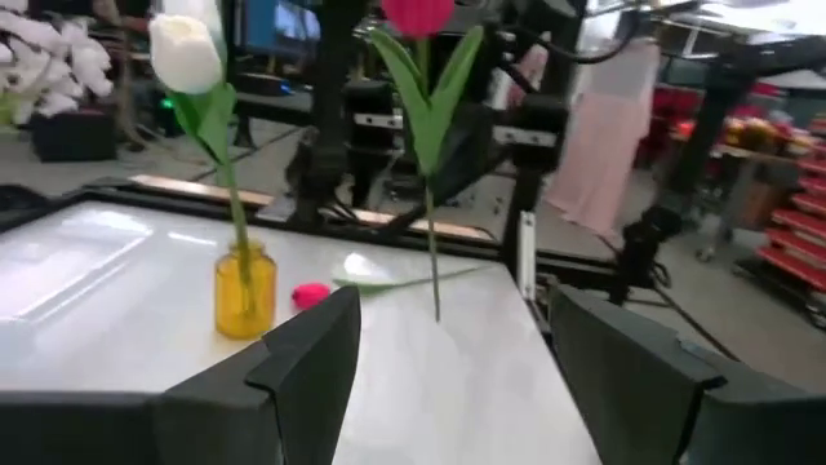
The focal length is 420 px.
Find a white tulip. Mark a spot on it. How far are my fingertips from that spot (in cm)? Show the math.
Where the fingertips would meet: at (455, 309), depth ≈ 11.0 cm
White tulip: at (187, 65), depth ≈ 24.4 cm
Forward = object depth − fingertip depth = 24.4 − 11.0 = 13.4 cm
Right of the fingertips ≈ -14.5 cm
Down from the fingertips ≈ -12.0 cm
Straight-line distance = √(forward² + right² + down²) = √(13.4² + (-14.5)² + (-12.0)²) = 23.1 cm
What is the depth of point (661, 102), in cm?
481.7
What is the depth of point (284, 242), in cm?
69.4
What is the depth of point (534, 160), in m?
0.351
